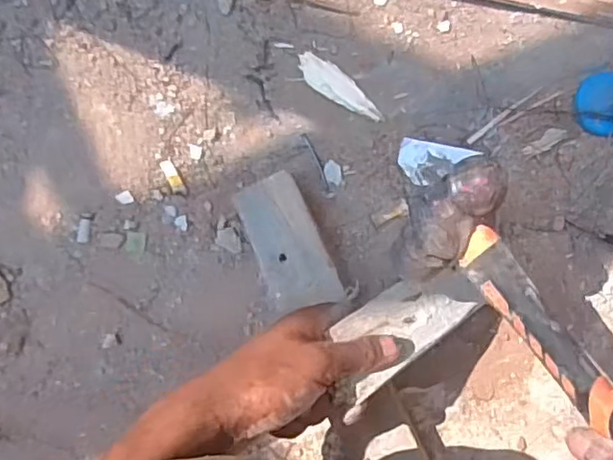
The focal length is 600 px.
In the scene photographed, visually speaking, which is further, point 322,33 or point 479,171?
point 322,33

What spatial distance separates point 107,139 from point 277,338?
0.847 ft

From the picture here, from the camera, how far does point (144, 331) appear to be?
0.538 m

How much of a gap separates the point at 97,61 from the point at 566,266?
1.414 feet

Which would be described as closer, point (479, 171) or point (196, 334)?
point (479, 171)

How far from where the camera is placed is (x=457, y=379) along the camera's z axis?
491 millimetres

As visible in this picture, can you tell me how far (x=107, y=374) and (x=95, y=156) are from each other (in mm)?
180

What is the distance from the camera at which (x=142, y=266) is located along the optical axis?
54.4 cm

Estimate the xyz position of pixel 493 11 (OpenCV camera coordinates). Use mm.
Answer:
(162, -187, 499)

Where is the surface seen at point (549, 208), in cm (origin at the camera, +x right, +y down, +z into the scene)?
(21.2, -1.9, 49.2)

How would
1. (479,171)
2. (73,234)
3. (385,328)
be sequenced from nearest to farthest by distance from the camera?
(479,171) → (385,328) → (73,234)

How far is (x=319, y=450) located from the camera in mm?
498

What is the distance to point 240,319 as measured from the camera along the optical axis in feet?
1.733

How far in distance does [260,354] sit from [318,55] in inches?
10.59

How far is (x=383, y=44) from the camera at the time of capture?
1.684 ft

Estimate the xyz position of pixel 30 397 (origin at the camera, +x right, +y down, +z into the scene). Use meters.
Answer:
(-0.215, 0.138, 0.547)

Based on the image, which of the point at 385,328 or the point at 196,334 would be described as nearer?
the point at 385,328

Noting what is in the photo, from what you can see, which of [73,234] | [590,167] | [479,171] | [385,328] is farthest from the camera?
[73,234]

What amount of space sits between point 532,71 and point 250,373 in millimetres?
339

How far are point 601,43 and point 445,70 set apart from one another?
13.6 centimetres

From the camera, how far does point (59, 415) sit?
54.1 cm

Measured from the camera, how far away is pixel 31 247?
0.561 m

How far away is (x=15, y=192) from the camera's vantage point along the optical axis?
56.2cm
